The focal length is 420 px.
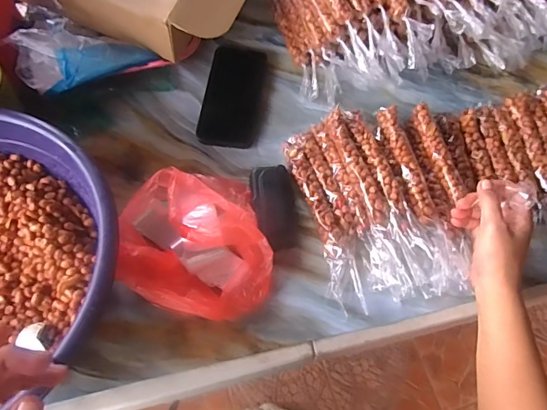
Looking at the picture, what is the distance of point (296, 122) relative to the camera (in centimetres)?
59.0

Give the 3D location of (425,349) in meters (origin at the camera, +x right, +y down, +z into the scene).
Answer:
(0.463, 0.441, 1.261)

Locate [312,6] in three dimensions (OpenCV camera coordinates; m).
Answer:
(0.053, -0.272, 0.568)

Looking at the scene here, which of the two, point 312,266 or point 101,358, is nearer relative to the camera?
point 101,358

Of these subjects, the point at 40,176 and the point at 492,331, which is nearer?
the point at 492,331

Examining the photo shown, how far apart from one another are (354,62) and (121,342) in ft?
1.43

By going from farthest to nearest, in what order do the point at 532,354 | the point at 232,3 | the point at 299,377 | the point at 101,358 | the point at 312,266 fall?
1. the point at 299,377
2. the point at 232,3
3. the point at 312,266
4. the point at 101,358
5. the point at 532,354

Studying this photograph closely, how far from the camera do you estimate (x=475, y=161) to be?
0.54 metres

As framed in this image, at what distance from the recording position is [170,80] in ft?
1.97

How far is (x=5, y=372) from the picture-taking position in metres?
0.25

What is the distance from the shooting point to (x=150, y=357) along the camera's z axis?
440mm

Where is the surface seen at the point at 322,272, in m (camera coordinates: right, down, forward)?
(0.058, 0.080, 0.488)

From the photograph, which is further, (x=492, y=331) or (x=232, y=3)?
(x=232, y=3)

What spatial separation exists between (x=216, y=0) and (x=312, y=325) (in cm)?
42.2

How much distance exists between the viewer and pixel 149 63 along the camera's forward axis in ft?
1.90

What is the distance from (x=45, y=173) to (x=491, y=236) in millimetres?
491

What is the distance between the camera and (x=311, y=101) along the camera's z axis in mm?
598

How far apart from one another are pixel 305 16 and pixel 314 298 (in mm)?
386

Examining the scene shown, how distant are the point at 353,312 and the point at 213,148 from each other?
0.911 feet

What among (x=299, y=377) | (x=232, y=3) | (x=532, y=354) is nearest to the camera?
(x=532, y=354)

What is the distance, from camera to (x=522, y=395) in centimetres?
36.7

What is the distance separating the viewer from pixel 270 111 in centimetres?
59.3

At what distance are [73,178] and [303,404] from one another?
104.4 cm
